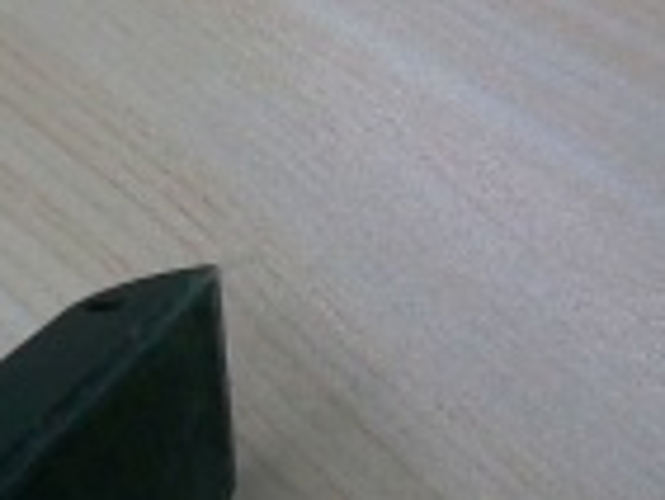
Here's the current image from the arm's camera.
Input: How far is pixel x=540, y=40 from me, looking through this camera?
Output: 12.3 cm
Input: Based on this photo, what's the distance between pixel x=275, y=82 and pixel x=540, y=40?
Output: 3.2 cm
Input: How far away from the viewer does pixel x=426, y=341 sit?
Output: 10.8 cm
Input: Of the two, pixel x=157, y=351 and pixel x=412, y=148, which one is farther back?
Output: pixel x=412, y=148
